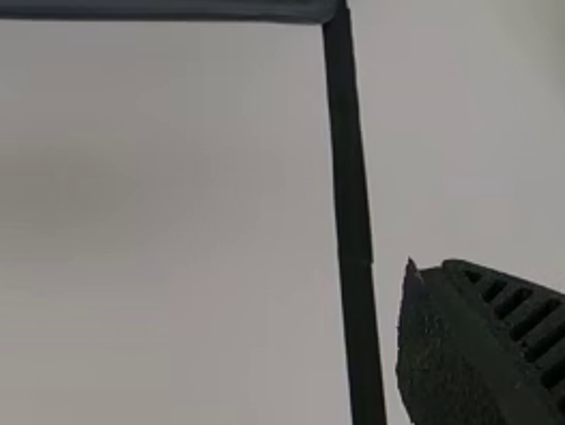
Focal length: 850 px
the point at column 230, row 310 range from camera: 0.456 meters
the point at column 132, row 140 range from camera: 0.492 meters
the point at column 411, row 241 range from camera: 0.489 meters
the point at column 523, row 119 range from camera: 0.536 meters
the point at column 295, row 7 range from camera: 0.536 meters
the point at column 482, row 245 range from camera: 0.494 meters
